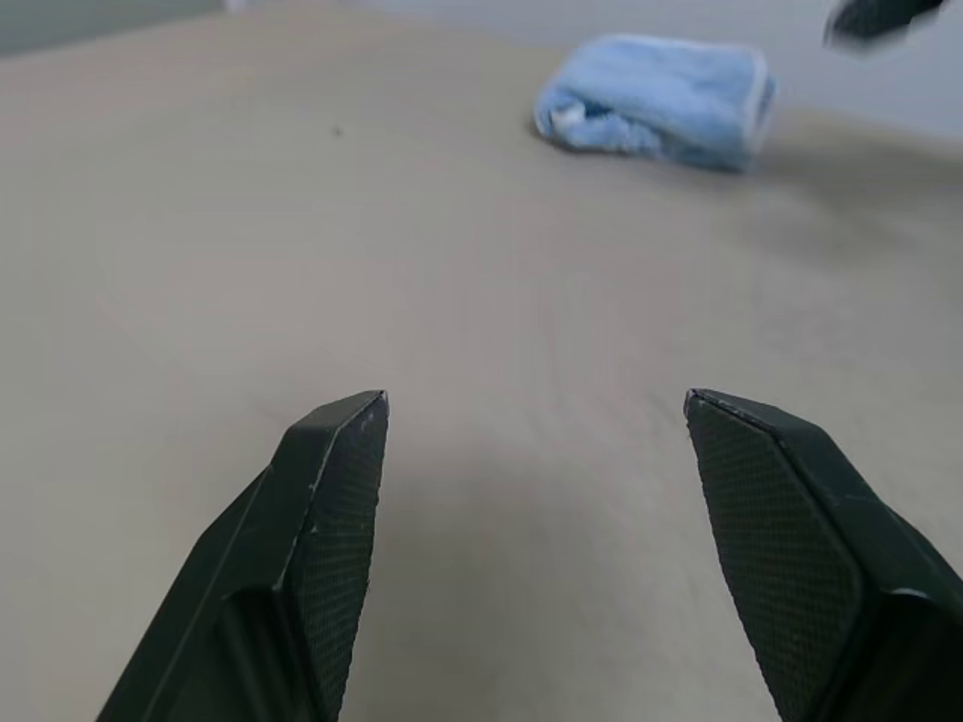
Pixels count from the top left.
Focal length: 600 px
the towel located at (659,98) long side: 14 cm.
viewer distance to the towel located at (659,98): 37 cm.
